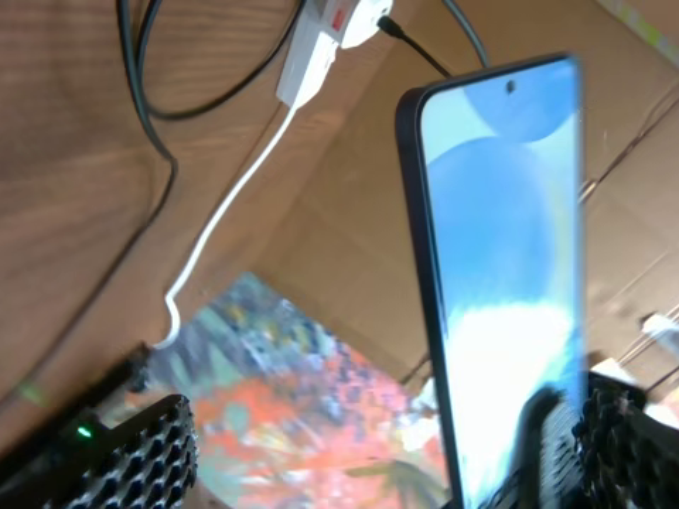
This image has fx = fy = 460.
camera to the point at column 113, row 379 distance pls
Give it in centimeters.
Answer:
61.4
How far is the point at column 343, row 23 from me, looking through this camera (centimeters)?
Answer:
36.4
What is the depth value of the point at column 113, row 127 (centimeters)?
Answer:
28.4
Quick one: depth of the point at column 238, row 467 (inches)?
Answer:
51.9
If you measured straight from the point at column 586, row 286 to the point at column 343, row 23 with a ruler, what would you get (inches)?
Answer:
29.7
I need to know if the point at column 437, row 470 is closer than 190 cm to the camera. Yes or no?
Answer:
yes
